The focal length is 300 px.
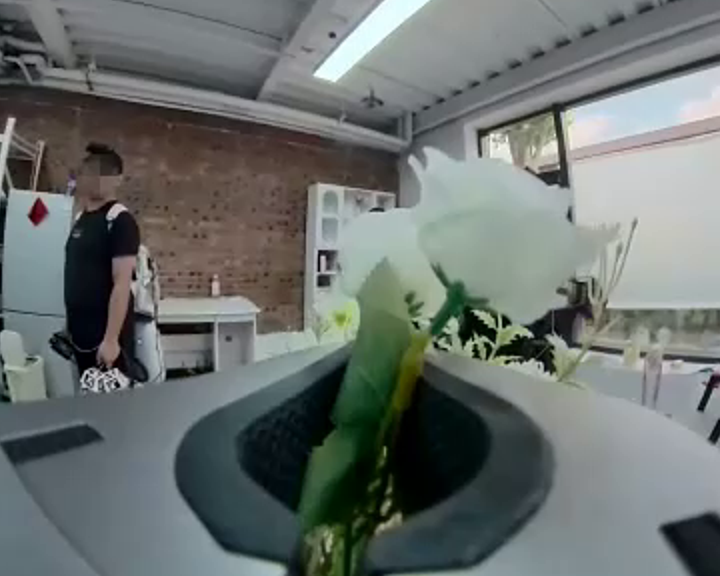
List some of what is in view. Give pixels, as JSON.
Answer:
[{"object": "white bloom", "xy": [489, 229]}, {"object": "stems", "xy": [357, 455]}]

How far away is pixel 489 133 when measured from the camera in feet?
9.38

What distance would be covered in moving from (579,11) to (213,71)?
3201 mm

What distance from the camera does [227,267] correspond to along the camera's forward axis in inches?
115.27

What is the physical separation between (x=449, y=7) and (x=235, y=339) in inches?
131.81

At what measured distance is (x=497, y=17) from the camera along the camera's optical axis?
143.7 cm

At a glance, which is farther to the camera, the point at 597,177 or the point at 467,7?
the point at 597,177

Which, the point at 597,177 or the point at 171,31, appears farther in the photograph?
the point at 597,177

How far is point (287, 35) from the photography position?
5.854 feet

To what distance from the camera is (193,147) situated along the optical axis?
2.54 metres

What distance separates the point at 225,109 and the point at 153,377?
2262mm

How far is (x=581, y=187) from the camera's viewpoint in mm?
2180

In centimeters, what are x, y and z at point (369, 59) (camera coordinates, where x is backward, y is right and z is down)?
(-210.0, 5.8, -193.7)

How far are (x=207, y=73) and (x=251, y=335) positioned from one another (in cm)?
253.0

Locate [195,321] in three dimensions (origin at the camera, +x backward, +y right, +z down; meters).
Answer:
(-2.343, -1.303, 0.311)

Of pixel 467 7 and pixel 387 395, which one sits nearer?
pixel 387 395

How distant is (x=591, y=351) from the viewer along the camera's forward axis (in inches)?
88.38

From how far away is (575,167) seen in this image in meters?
2.19
